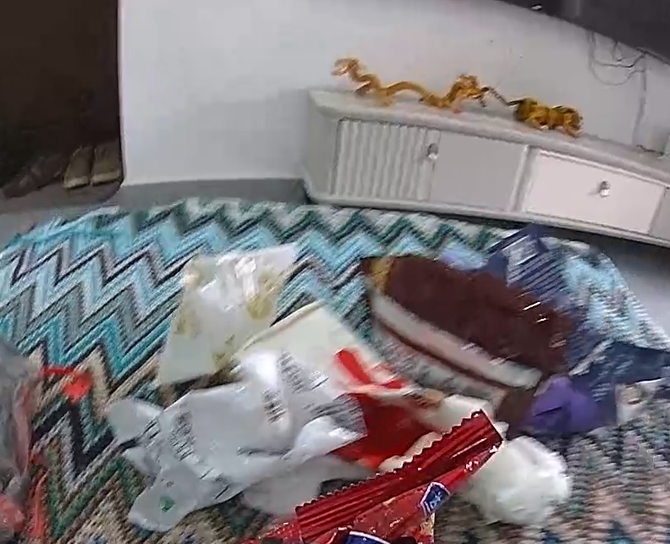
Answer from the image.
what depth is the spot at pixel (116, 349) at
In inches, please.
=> 12.0 inches
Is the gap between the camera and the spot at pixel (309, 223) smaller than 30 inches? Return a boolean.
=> true
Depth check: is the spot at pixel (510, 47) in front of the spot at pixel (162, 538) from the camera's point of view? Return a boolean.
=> false
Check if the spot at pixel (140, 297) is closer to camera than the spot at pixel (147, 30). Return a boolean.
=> true
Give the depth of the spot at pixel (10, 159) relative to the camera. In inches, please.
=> 79.2 inches
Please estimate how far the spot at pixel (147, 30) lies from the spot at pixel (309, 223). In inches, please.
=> 51.6 inches
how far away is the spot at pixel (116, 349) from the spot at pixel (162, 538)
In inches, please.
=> 5.6 inches
